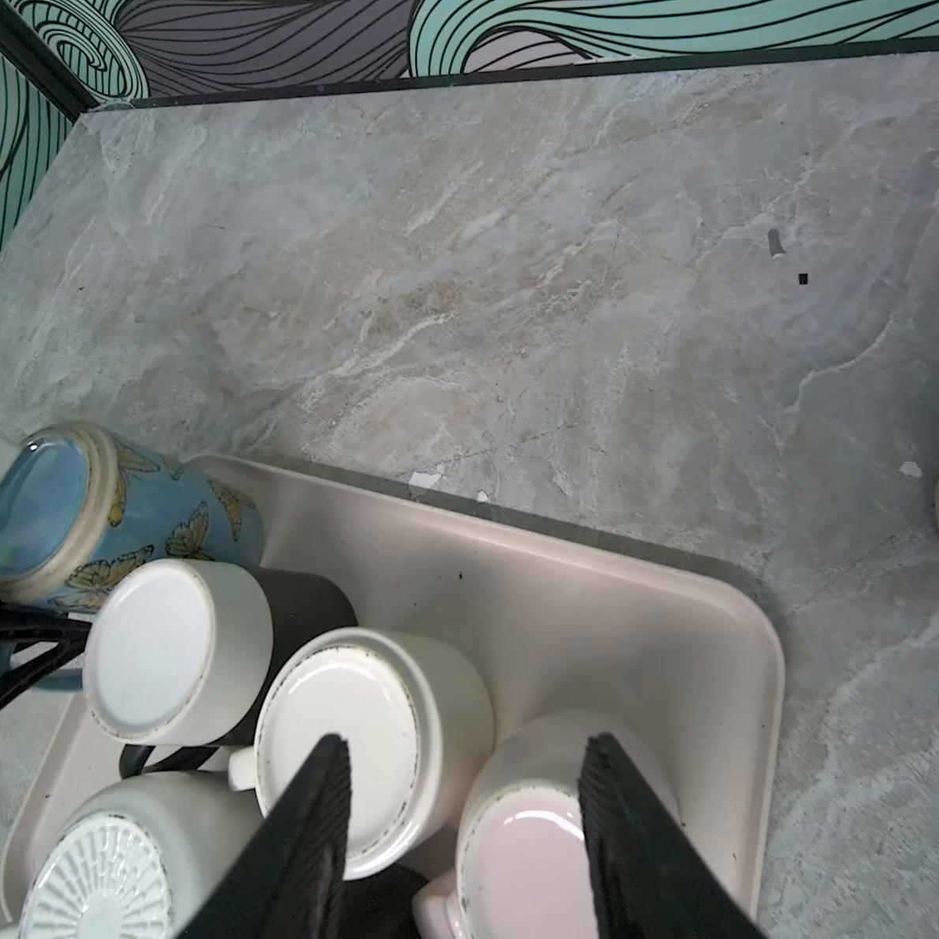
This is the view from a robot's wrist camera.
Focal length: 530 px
If the robot picked up the upside-down black mug @ (184,641), which horizontal direction would it need to carry it to reach the pink mug @ (520,845)? right
Could you check if the upside-down black mug @ (184,641) is to the left or right of the tray @ (501,536) in this image? left
Looking at the picture, would you say the blue mug @ (112,520) is left or right of the pink mug @ (520,845)? left
Does the pink mug @ (520,845) need to move down or up in the image so that it reaches the blue mug @ (112,520)? up
When the upside-down black mug @ (184,641) is moved to the pink mug @ (520,845), is the motion up or down in the image? down
Starting at the pink mug @ (520,845) in the picture, would you move down or up to reach the tray @ (501,536)? up
To reach where the pink mug @ (520,845) sits, must the blue mug @ (112,520) move closer to the camera or farther from the camera? closer
